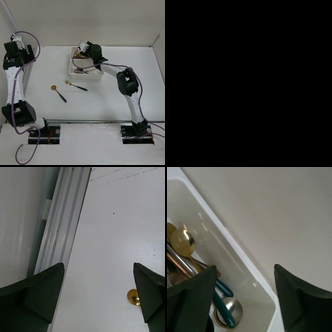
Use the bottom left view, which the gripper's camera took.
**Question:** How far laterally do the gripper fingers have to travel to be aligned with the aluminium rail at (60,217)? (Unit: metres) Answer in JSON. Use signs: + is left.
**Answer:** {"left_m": 0.13}

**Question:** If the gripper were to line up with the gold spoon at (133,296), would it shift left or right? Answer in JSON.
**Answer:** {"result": "right"}

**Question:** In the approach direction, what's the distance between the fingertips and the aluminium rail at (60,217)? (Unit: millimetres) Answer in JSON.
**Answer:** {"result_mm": 278}

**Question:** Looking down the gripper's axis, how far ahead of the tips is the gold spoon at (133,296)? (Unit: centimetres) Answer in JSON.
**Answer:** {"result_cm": 6}

